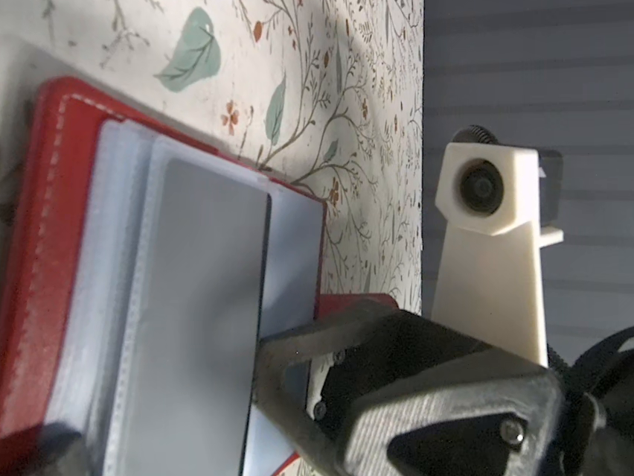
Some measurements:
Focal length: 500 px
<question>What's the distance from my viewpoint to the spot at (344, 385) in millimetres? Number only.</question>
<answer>205</answer>
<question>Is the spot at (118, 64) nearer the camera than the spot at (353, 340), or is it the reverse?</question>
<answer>spot at (118, 64)</answer>
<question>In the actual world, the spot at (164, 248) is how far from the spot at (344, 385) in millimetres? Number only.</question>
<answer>114</answer>
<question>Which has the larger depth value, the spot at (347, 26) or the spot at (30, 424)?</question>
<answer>spot at (347, 26)</answer>
